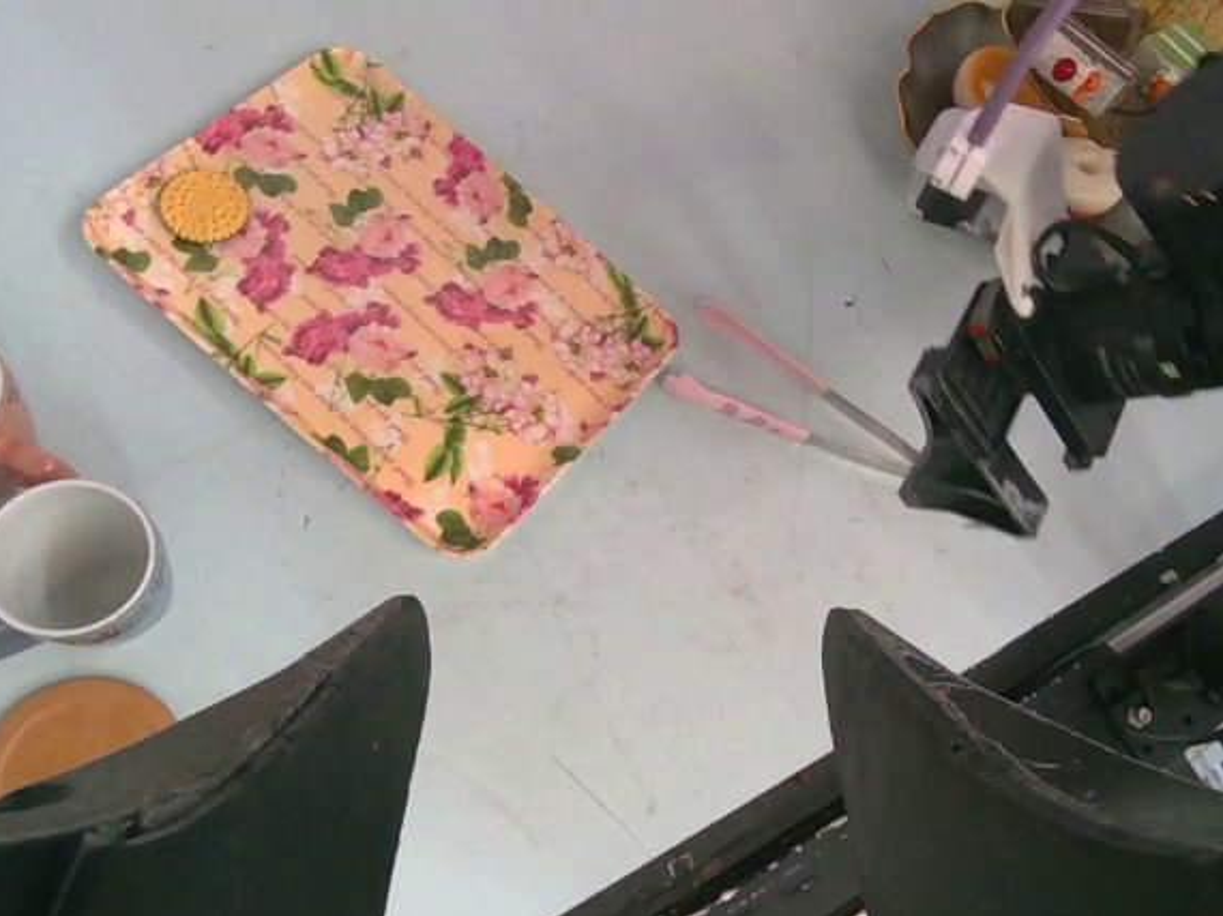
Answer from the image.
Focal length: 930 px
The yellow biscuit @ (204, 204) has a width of 1.9 in.
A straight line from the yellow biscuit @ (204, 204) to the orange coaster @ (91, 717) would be 11.6 in long.
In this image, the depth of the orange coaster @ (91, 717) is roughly 17.4 in.
